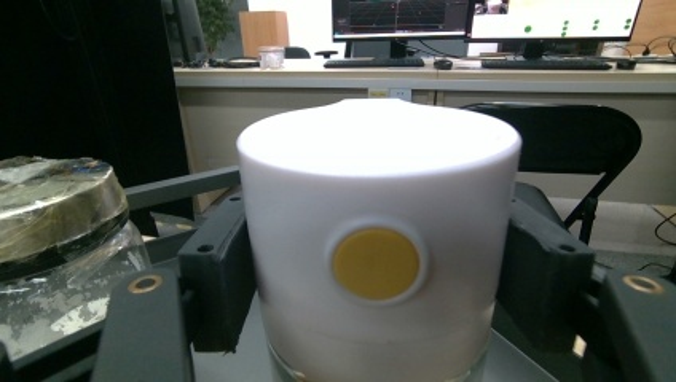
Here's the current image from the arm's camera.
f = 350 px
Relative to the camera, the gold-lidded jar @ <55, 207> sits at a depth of 0.12 m.
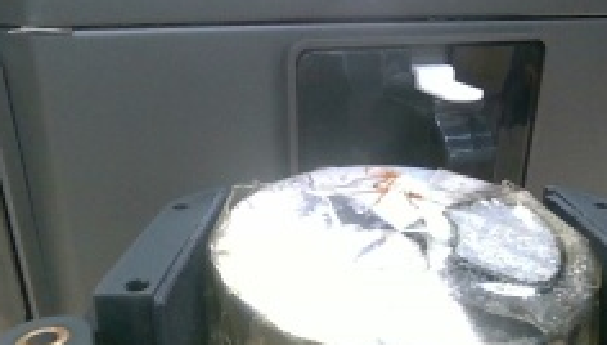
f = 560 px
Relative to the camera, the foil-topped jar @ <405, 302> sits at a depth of 0.07 m.
